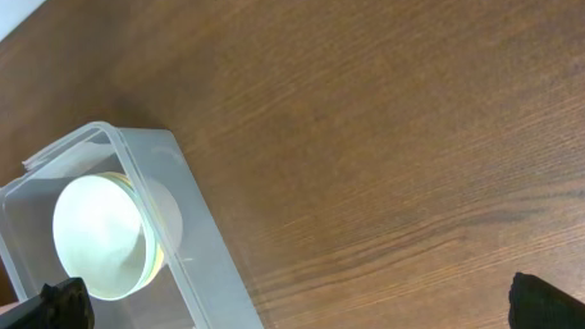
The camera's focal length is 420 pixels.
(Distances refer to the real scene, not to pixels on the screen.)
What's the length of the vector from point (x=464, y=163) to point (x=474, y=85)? Roughly 63 mm
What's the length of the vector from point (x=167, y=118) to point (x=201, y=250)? Roughly 145 mm
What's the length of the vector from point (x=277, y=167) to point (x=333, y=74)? Roughly 101 mm
